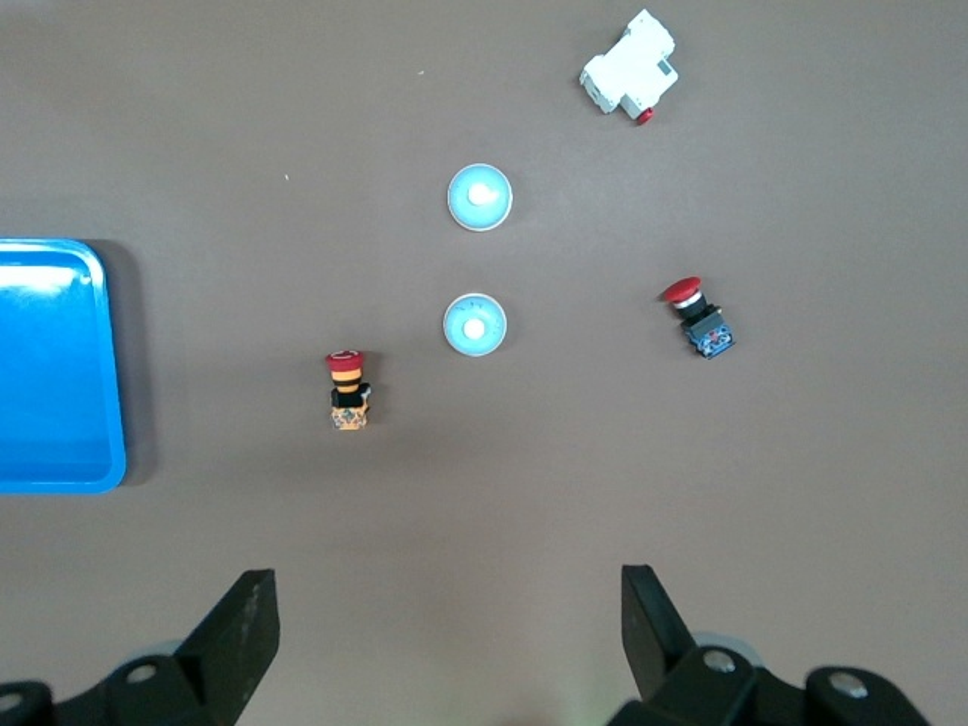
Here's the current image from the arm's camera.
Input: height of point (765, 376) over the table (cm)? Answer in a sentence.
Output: Its height is 0.0cm.
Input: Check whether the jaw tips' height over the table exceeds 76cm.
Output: no
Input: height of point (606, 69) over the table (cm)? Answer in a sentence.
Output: It's 3.4cm up.
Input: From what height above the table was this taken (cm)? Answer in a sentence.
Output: It's 60.1cm up.
